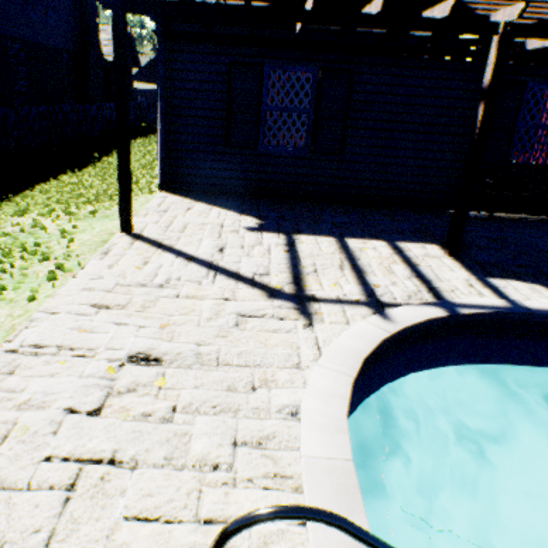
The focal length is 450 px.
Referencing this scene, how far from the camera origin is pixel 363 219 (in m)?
8.43

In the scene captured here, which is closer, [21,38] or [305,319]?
[305,319]

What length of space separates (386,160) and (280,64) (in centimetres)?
285

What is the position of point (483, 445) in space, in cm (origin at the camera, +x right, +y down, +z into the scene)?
(256, 211, 578)

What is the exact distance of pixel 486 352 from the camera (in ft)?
17.3

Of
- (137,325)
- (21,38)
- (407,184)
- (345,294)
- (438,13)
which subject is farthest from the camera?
(21,38)

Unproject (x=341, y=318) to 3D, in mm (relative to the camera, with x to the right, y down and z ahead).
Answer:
(651, 437, 4558)

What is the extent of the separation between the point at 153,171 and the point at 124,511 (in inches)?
392

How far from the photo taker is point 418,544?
516cm

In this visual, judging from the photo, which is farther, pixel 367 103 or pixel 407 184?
pixel 407 184

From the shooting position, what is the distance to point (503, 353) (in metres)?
5.29

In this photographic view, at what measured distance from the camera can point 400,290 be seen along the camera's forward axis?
5.39m

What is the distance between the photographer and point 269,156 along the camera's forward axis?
9.27m

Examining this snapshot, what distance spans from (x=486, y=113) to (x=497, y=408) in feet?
12.2

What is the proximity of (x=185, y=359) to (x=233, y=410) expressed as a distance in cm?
72

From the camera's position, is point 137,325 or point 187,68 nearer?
point 137,325

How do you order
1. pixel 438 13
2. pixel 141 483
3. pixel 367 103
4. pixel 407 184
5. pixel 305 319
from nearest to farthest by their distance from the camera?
pixel 141 483 → pixel 305 319 → pixel 438 13 → pixel 367 103 → pixel 407 184

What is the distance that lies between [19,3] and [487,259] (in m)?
19.9

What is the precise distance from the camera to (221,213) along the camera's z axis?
26.2ft

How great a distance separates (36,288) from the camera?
4555 millimetres

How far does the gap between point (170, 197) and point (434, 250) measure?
5.03 m

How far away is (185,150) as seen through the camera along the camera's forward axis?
917 centimetres

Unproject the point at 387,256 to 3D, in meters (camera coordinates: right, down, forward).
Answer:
(1.59, -0.26, 6.53)
